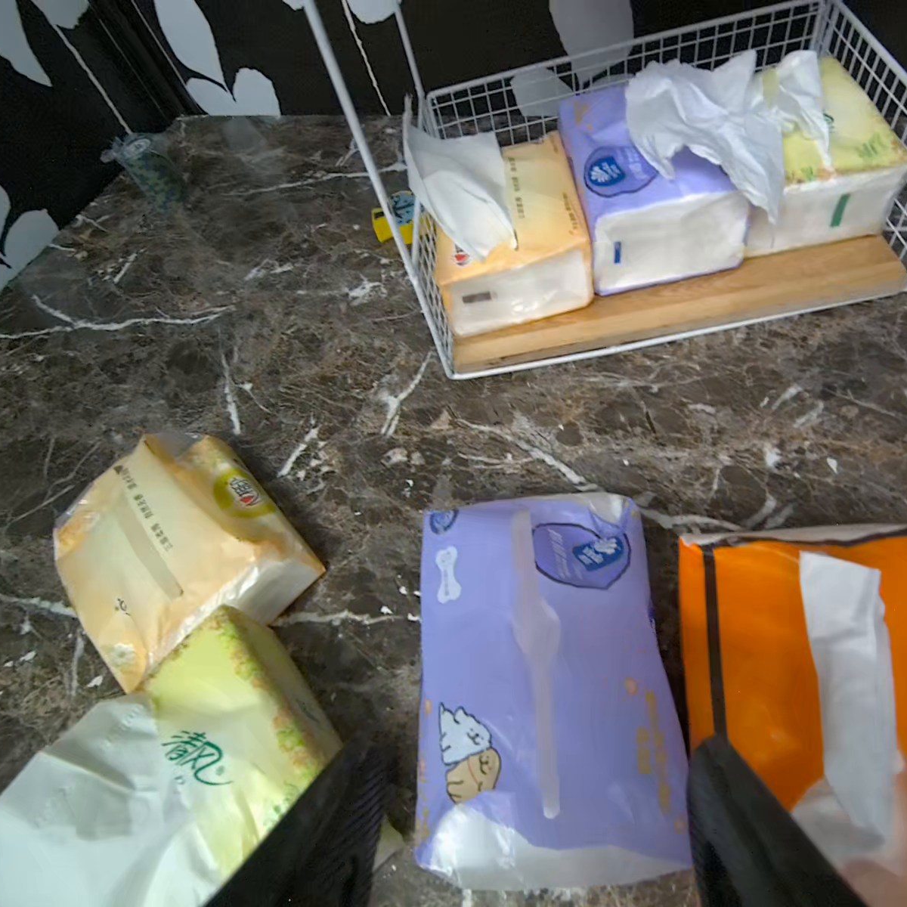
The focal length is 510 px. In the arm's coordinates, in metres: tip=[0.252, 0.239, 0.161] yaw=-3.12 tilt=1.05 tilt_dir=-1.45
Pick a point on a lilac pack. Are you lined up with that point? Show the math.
Lilac pack: at (552, 750)
Going straight down, the gripper lands at: (574, 786)
Error right in the picture ≈ -0.007 m
Error up in the picture ≈ 0.010 m
Picture right, in the arm's axes = (cos(yaw), sin(yaw)) = (cos(-3.12), sin(-3.12)) = (-1.000, -0.022)
Picture up, in the arm's axes = (-sin(yaw), cos(yaw)) = (0.022, -1.000)
Move = error right * picture right + error up * picture up = -0.007 * (-1.000, -0.022) + 0.010 * (0.022, -1.000) = (0.007, -0.010) m
Goal = tip + move = (0.252, 0.239) + (0.007, -0.010) = (0.259, 0.229) m
Length of the move = sqrt(0.007^2 + (-0.010)^2) = 0.012 m
Lined up (within 0.02 m)? 0.012 < 0.02, so yes
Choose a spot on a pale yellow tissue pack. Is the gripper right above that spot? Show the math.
Pale yellow tissue pack: at (174, 537)
Going straight down, the gripper lands at: (574, 786)
Error right in the picture ≈ -0.192 m
Error up in the picture ≈ 0.098 m
Picture right, in the arm's axes = (cos(yaw), sin(yaw)) = (cos(-3.12), sin(-3.12)) = (-1.000, -0.022)
Picture up, in the arm's axes = (-sin(yaw), cos(yaw)) = (0.022, -1.000)
Move = error right * picture right + error up * picture up = -0.192 * (-1.000, -0.022) + 0.098 * (0.022, -1.000) = (0.194, -0.094) m
Goal = tip + move = (0.252, 0.239) + (0.194, -0.094) = (0.446, 0.145) m
Length of the move = sqrt(0.194^2 + (-0.094)^2) = 0.216 m
Lined up (within 0.02 m)? 0.216 >= 0.02, so no
